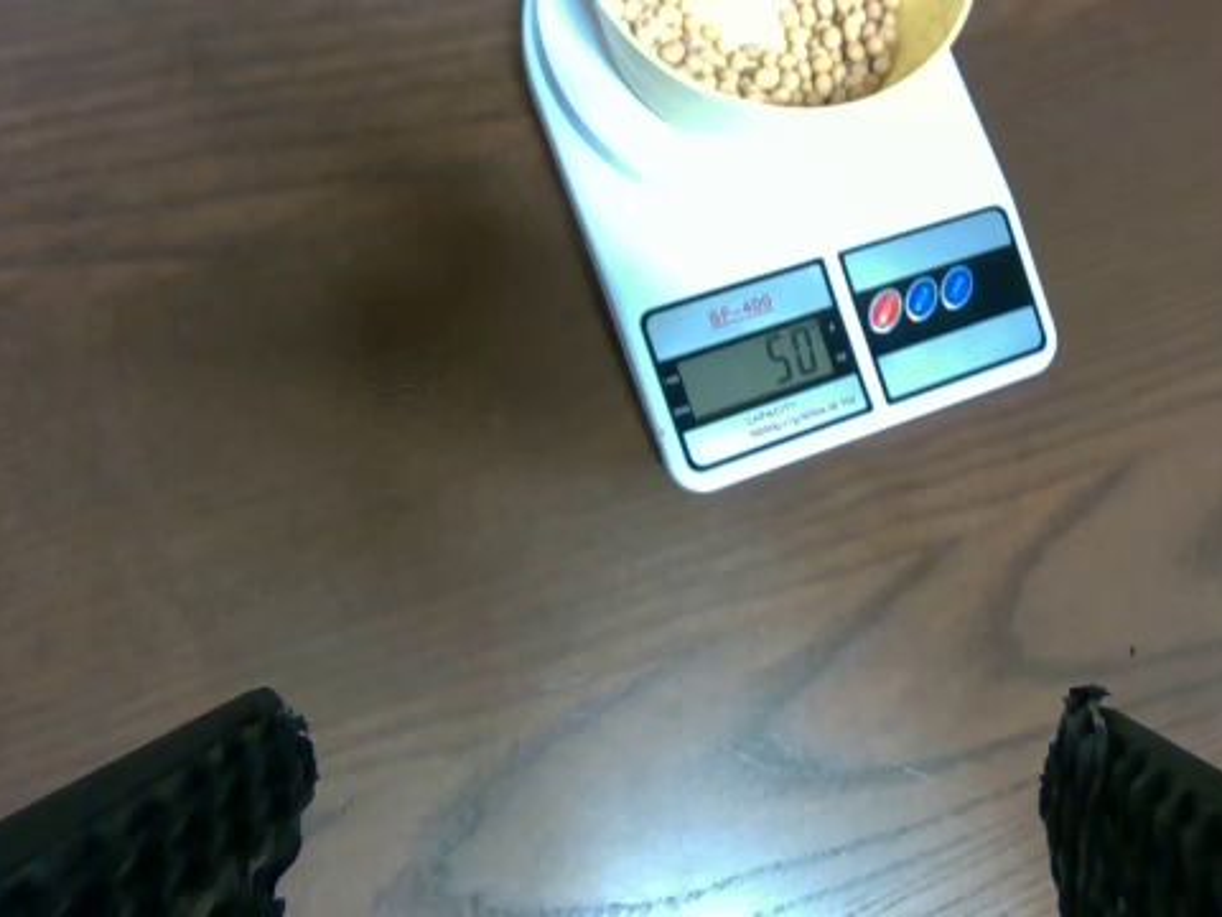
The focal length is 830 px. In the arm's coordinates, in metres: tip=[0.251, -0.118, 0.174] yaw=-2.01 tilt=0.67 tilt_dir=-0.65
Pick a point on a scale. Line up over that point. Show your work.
Scale: pixel (810, 245)
Where the gripper would land: (596, 668)
Error right in the image: about 0.066 m
Error up in the image: about 0.142 m
Image right, in the arm's axes = (cos(yaw), sin(yaw)) = (cos(-2.01), sin(-2.01)) = (-0.425, -0.905)
Image up, in the arm's axes = (-sin(yaw), cos(yaw)) = (0.905, -0.425)
Move = error right * image right + error up * image up = 0.066 * (-0.425, -0.905) + 0.142 * (0.905, -0.425) = (0.100, -0.120) m
New position = tip + move = (0.251, -0.118) + (0.100, -0.120) = (0.351, -0.238) m
Length of the move = sqrt(0.100^2 + (-0.120)^2) = 0.156 m
Already lined up (within 0.02 m)? 0.156 >= 0.02, so no
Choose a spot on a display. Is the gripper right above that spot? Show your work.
Display: pixel (765, 365)
Where the gripper would land: (596, 668)
Error right in the image: about 0.052 m
Error up in the image: about 0.099 m
Image right, in the arm's axes = (cos(yaw), sin(yaw)) = (cos(-2.01), sin(-2.01)) = (-0.425, -0.905)
Image up, in the arm's axes = (-sin(yaw), cos(yaw)) = (0.905, -0.425)
Move = error right * image right + error up * image up = 0.052 * (-0.425, -0.905) + 0.099 * (0.905, -0.425) = (0.067, -0.089) m
New position = tip + move = (0.251, -0.118) + (0.067, -0.089) = (0.318, -0.207) m
Length of the move = sqrt(0.067^2 + (-0.089)^2) = 0.111 m
Lined up (within 0.02 m)? 0.111 >= 0.02, so no
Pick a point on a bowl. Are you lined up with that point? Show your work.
Bowl: pixel (701, 110)
Where the gripper would land: (596, 668)
Error right in the image: about 0.021 m
Error up in the image: about 0.158 m
Image right, in the arm's axes = (cos(yaw), sin(yaw)) = (cos(-2.01), sin(-2.01)) = (-0.425, -0.905)
Image up, in the arm's axes = (-sin(yaw), cos(yaw)) = (0.905, -0.425)
Move = error right * image right + error up * image up = 0.021 * (-0.425, -0.905) + 0.158 * (0.905, -0.425) = (0.134, -0.086) m
New position = tip + move = (0.251, -0.118) + (0.134, -0.086) = (0.385, -0.204) m
Length of the move = sqrt(0.134^2 + (-0.086)^2) = 0.159 m
Lined up (within 0.02 m)? 0.159 >= 0.02, so no
